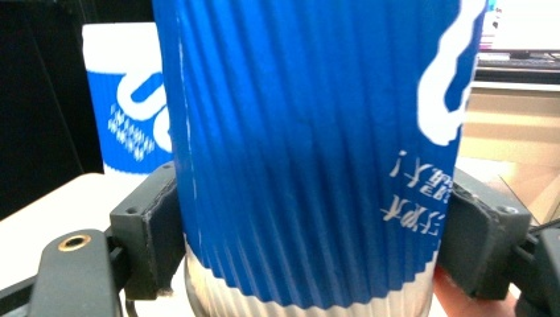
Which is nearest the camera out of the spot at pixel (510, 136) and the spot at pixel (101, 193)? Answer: the spot at pixel (101, 193)
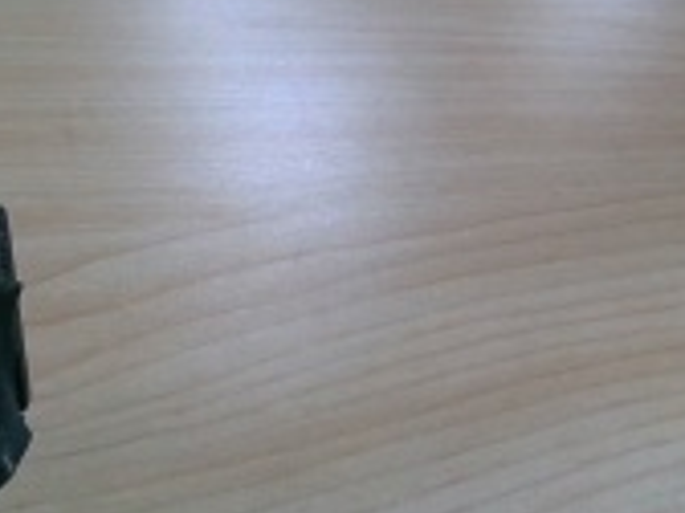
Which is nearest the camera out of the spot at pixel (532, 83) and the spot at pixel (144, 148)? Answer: the spot at pixel (144, 148)
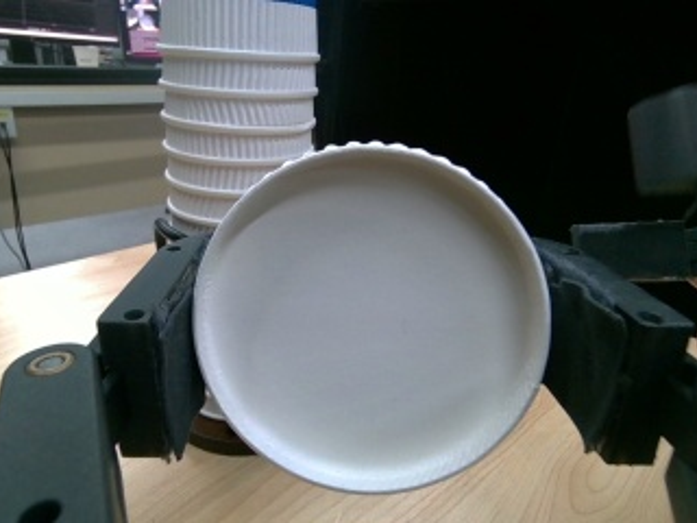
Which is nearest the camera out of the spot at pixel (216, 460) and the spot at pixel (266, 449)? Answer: the spot at pixel (266, 449)
